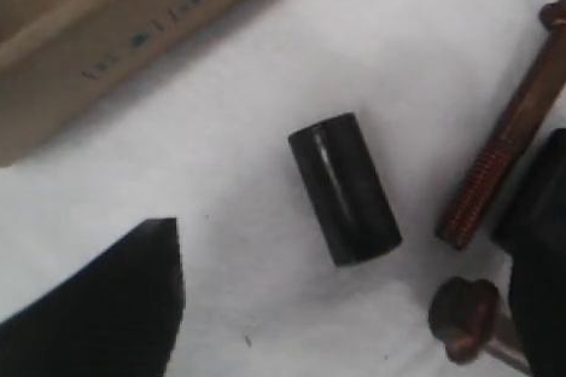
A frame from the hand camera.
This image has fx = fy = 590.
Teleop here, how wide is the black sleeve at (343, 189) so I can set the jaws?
0.016 m
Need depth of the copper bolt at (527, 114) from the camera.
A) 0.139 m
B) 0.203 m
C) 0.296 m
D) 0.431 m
A)
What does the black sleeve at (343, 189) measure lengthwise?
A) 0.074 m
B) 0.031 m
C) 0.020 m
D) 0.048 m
B)
